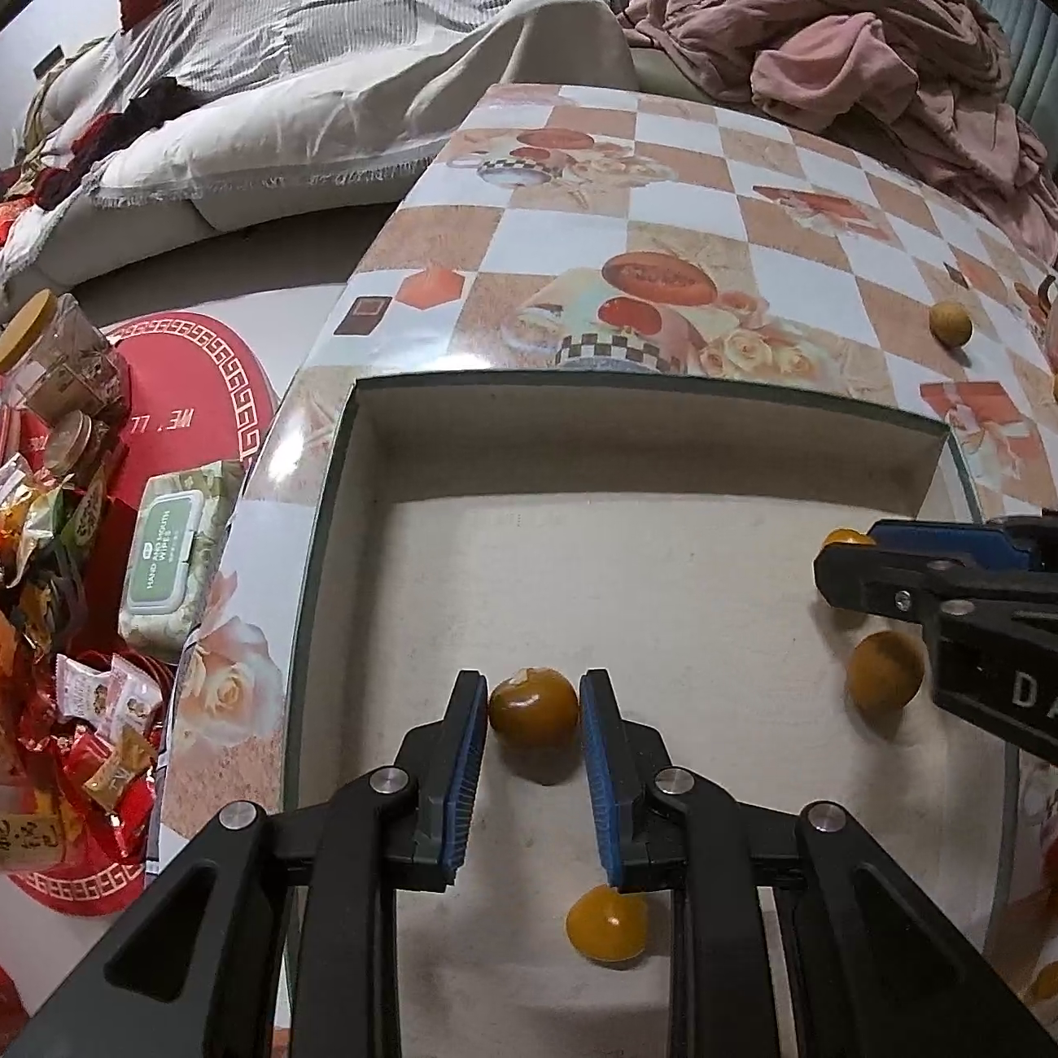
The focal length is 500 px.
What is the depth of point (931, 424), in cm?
13.3
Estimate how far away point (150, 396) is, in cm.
43.5
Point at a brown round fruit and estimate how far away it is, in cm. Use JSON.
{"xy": [531, 706], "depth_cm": 11.6}
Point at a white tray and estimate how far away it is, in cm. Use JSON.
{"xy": [640, 526], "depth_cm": 15.3}
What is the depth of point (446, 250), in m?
0.21
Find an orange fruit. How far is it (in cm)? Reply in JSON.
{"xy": [603, 924], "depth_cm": 9.5}
